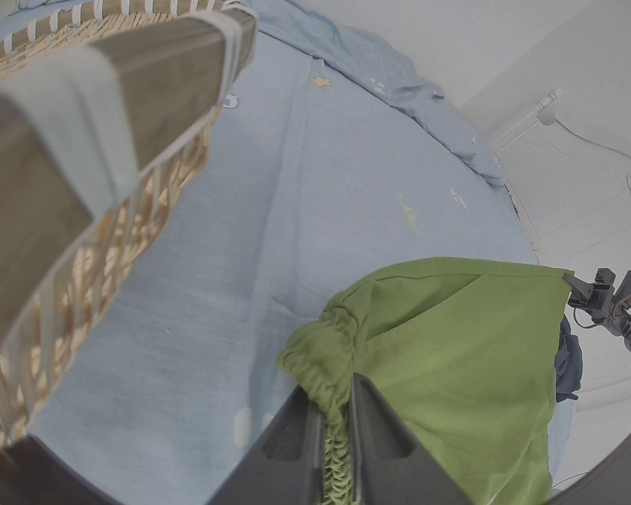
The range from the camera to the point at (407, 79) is 43.0 cm.
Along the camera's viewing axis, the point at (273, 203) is 14.4 cm out.
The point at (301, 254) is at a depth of 13.8 cm.
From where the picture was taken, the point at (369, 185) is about 21.2 cm away.
